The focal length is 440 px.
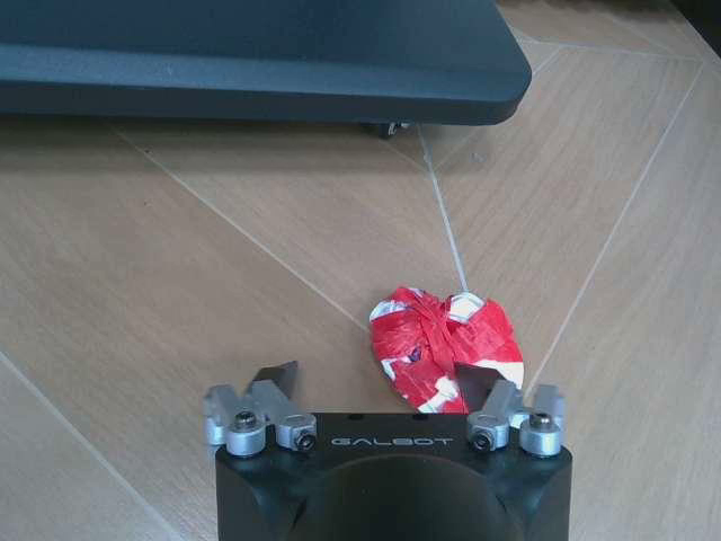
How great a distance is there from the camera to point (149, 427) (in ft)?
0.721

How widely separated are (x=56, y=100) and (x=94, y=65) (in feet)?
0.090

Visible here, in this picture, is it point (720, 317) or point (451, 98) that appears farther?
point (720, 317)

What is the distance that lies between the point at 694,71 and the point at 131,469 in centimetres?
68.6

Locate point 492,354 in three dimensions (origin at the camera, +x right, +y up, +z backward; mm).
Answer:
(74, -44, -237)

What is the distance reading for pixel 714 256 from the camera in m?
0.363

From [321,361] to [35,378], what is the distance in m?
0.147

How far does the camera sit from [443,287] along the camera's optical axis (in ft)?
0.971

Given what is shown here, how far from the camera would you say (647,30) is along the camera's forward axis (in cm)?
55.3

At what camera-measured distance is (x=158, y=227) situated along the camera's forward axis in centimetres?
28.0

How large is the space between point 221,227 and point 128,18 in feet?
0.417

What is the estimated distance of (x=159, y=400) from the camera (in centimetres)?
22.7

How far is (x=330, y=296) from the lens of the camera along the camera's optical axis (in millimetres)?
277

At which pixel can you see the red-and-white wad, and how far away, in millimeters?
(443,348), 234 millimeters

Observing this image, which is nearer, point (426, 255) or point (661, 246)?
point (426, 255)

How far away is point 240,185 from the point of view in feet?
1.010

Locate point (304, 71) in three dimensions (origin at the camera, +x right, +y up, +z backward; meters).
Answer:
(-0.029, 0.116, -0.252)

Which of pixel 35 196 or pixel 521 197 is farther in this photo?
pixel 521 197
